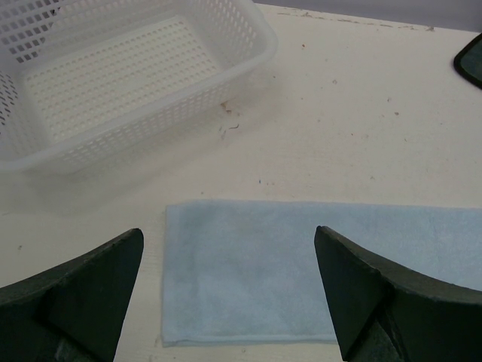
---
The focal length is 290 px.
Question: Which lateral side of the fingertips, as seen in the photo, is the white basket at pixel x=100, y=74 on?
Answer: left

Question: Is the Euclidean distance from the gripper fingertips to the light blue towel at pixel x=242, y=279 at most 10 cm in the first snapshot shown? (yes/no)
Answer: no

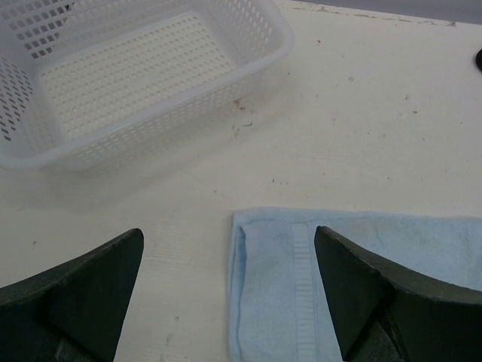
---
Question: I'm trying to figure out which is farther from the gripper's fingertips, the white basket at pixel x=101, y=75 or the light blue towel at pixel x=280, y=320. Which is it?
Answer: white basket

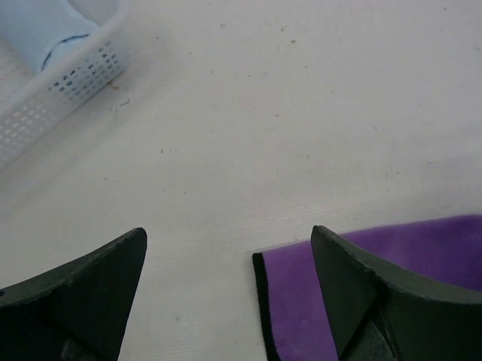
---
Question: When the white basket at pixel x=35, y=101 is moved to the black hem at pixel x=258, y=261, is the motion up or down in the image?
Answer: down

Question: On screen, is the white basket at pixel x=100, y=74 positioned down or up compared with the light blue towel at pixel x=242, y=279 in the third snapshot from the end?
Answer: up

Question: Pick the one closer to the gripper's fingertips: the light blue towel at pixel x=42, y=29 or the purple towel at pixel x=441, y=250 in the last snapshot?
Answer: purple towel

